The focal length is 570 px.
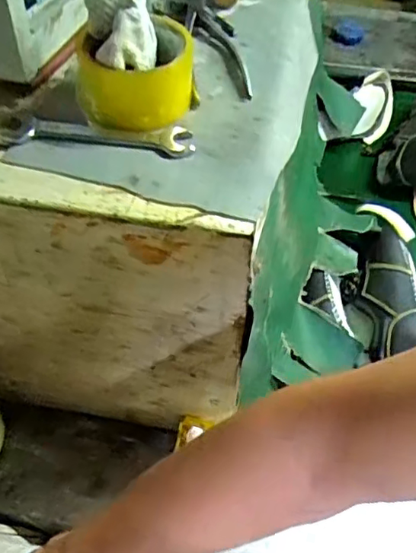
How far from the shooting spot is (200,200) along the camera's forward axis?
41.6 cm

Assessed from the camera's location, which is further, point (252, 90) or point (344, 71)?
point (344, 71)

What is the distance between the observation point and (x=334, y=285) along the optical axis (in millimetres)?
776

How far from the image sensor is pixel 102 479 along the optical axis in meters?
0.633

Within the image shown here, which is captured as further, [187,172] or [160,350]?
[160,350]

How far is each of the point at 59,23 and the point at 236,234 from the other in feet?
0.917

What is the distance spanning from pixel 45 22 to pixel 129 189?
0.656ft

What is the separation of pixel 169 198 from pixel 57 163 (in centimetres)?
9.7

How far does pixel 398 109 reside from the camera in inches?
43.20

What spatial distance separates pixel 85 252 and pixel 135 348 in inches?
5.08

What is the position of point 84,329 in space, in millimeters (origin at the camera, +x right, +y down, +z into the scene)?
(-114, 50, 528)

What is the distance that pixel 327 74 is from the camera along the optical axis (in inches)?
41.85

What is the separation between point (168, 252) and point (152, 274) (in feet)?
0.095

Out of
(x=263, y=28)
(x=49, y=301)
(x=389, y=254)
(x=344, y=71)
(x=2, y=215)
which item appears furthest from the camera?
(x=344, y=71)

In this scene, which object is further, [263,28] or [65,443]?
[65,443]

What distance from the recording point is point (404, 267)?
2.598ft

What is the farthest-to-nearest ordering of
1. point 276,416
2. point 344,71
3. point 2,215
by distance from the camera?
point 344,71 → point 2,215 → point 276,416

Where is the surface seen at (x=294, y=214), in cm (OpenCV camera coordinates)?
(11.9, -8.4, 78.7)

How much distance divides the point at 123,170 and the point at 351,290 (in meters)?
0.488

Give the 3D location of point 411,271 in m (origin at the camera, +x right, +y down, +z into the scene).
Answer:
(0.283, -0.006, 0.789)

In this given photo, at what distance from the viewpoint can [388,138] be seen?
1.053 m

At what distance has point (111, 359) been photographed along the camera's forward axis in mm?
563

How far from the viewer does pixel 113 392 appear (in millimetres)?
619
